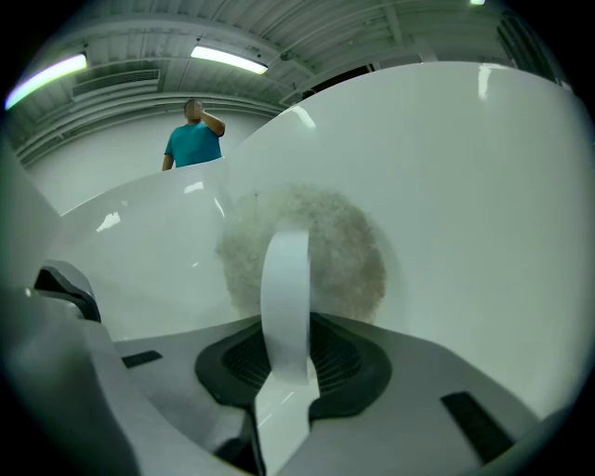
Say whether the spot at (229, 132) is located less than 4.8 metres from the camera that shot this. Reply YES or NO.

YES

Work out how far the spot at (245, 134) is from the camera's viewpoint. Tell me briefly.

The camera is 2.43 metres from the spot at (245, 134).

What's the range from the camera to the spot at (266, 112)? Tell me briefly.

About 2.49 metres.

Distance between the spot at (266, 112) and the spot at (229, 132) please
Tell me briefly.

That's roughly 1.08 metres.

